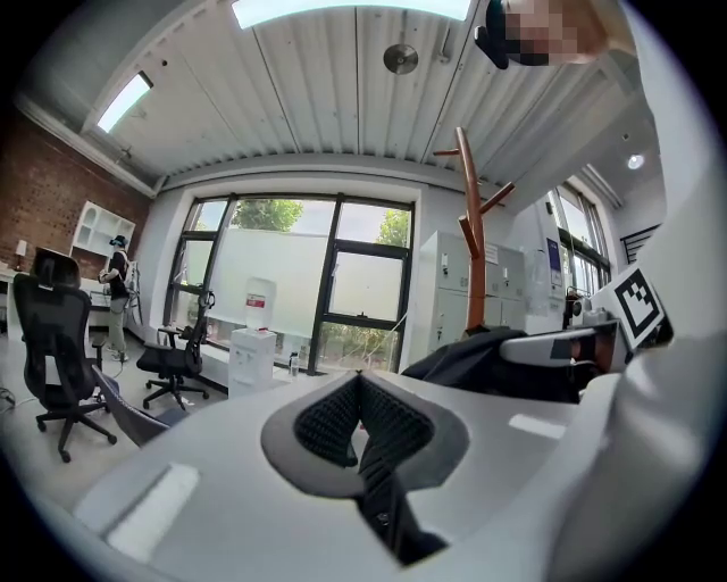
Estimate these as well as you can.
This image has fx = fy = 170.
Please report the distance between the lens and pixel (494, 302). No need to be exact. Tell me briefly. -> Around 4 feet.
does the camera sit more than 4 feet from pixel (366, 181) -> yes
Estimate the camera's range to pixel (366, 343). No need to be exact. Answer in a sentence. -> It's 6 feet away.
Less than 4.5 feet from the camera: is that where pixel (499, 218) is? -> no
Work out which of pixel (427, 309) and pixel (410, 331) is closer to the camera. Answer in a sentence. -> Pixel (427, 309) is nearer.
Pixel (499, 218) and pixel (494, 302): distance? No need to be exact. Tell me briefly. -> Straight line: 5 feet.
